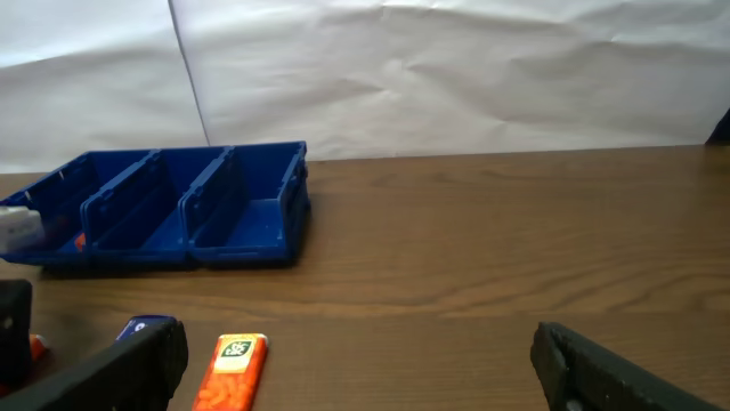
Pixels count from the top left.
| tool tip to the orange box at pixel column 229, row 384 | 202 mm |
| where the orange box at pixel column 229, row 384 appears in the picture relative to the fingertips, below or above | below |
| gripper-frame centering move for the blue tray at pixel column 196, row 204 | 170 mm to the left / 98 mm down |
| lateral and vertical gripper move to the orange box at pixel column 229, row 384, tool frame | 94 mm to the left / 153 mm down |
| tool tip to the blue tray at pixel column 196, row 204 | 319 mm |
